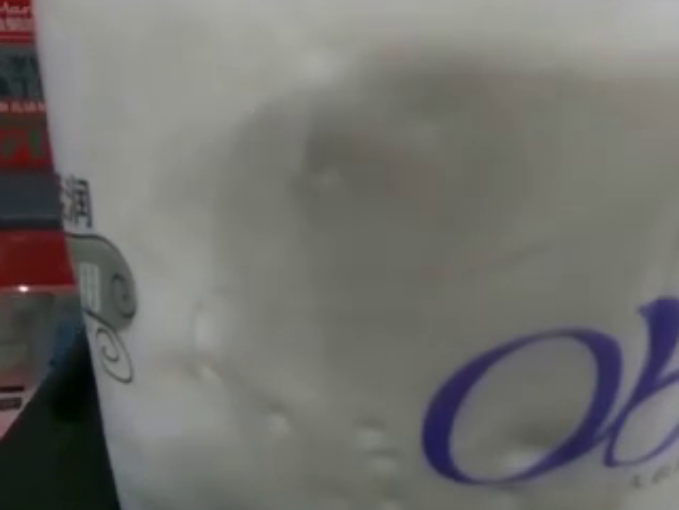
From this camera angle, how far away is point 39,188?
16.52 inches

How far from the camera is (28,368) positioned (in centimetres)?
75.8

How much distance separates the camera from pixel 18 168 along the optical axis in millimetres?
426

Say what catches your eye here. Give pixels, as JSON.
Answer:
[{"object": "pack", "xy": [499, 222]}]

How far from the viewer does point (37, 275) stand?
0.412 metres

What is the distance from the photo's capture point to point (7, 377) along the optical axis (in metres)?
0.753
